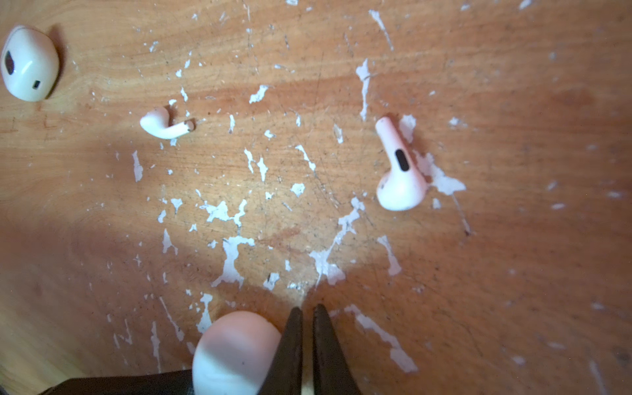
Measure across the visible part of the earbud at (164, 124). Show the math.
Actual size ≈ 2.4 cm
Edges: (145, 115), (184, 134)
Apparent size = √((184 - 145)² + (134 - 115)²) = 43 px
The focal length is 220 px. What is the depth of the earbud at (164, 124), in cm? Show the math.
Depth = focal length · actual size / apparent size = 220 · 2.4 / 43 = 12.3 cm
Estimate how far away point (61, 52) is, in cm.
19.3
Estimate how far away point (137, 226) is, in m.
0.149
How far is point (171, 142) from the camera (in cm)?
13.7
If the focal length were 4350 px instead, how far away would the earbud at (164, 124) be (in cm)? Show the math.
Depth = focal length · actual size / apparent size = 4350 · 2.4 / 43 = 242.8 cm
